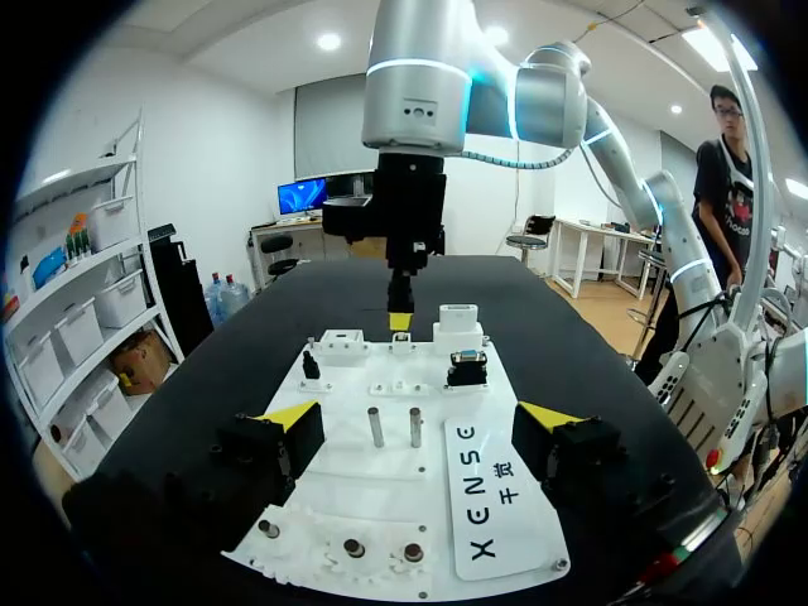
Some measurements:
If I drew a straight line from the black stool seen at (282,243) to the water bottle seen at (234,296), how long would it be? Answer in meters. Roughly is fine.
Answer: 0.68
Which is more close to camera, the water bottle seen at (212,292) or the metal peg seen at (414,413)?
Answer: metal peg
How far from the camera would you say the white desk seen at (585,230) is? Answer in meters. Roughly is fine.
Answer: 2.03
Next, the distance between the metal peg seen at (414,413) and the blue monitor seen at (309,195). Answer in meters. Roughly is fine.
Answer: 3.01
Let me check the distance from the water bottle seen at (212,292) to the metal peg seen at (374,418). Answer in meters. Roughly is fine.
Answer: 2.07
